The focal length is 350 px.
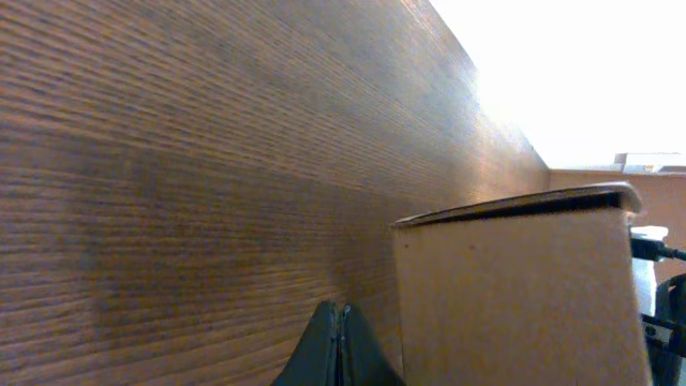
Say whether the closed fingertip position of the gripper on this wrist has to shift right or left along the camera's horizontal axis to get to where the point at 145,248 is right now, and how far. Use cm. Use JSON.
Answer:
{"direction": "left", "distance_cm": 6.0}

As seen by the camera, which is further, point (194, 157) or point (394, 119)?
point (394, 119)

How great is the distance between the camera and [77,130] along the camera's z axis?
0.295 feet

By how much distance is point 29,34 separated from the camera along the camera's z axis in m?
0.08

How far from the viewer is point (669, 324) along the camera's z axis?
0.23 meters

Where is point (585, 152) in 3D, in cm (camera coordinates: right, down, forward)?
(45.9, -7.9, 65.8)

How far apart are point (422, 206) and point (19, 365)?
0.749ft

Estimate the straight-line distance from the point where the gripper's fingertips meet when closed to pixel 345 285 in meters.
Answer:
0.10

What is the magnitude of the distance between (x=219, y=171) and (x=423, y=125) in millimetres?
172

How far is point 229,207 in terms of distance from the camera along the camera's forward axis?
129 millimetres

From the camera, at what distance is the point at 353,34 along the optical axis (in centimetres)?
18.1

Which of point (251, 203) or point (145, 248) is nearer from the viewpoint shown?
point (145, 248)

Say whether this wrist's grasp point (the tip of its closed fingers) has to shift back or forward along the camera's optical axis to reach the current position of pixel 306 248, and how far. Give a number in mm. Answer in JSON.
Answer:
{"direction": "forward", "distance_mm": 68}

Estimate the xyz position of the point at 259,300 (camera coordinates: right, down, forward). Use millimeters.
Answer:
(-35, 44, 143)

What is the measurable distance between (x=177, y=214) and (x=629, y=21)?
1.128 feet

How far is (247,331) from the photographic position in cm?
13.8

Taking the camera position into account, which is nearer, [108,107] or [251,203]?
[108,107]

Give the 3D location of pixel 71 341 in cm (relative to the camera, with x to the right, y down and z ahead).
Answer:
(-7.3, 3.9, 9.2)

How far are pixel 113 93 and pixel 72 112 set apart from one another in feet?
0.04

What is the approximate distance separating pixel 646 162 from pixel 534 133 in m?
0.26

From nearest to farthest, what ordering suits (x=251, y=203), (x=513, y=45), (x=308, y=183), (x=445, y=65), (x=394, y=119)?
1. (x=251, y=203)
2. (x=308, y=183)
3. (x=394, y=119)
4. (x=445, y=65)
5. (x=513, y=45)

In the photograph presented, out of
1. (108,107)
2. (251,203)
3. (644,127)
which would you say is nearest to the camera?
(108,107)

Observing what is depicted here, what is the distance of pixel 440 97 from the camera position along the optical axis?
0.901 feet

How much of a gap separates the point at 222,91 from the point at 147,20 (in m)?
0.03

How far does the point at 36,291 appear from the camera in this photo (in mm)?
85

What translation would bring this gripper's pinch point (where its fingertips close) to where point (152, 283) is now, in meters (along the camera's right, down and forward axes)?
(-0.059, -0.006, 0.013)

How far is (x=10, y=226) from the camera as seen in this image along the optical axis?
3.18 inches
